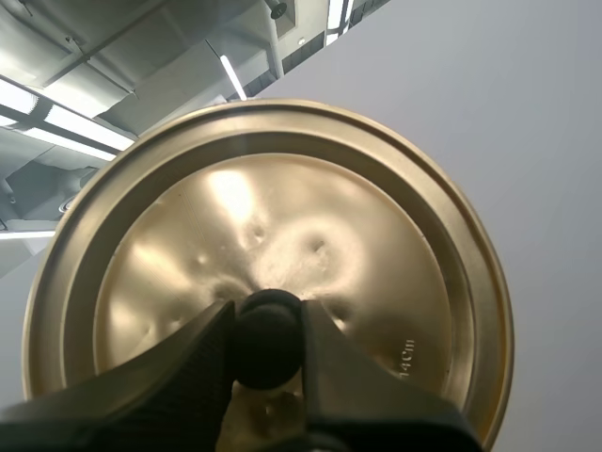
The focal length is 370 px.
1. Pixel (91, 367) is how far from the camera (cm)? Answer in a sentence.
The depth at pixel (91, 367) is 13.5 cm.
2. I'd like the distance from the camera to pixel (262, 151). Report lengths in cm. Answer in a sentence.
Along the camera's viewing axis, pixel (262, 151) is 14.3 cm out.
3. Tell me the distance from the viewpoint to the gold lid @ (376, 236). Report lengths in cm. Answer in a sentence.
Along the camera's viewing axis, the gold lid @ (376, 236) is 14.0 cm out.
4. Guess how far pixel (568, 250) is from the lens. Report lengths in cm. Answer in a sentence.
Pixel (568, 250) appears at a camera distance of 29.7 cm.
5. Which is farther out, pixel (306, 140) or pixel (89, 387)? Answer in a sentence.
Comparing pixel (306, 140) with pixel (89, 387), the object at greater depth is pixel (306, 140).
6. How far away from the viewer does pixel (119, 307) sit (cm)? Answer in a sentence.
Along the camera's viewing axis, pixel (119, 307) is 13.7 cm out.
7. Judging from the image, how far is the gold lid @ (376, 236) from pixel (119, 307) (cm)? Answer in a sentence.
The direct distance between the gold lid @ (376, 236) and pixel (119, 307) works out to 10.1 cm.
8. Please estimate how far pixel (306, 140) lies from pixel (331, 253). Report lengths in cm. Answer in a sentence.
The distance separating pixel (306, 140) and pixel (331, 253) is roughly 4.4 cm.
